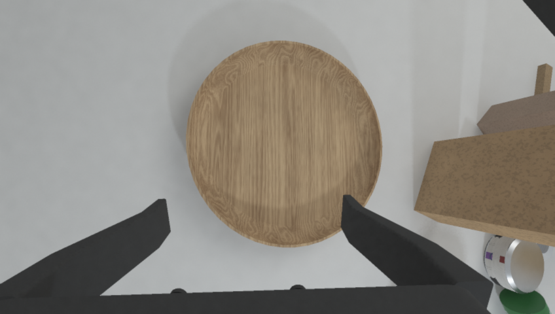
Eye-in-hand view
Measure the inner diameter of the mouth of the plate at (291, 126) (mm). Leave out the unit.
229
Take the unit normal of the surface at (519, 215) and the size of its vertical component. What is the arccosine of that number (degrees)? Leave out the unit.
90
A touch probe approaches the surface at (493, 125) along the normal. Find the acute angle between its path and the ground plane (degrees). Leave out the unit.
0
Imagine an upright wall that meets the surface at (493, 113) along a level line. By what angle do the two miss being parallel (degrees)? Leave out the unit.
0
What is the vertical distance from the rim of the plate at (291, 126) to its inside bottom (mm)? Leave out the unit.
22
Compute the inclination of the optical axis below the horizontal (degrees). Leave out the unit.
73
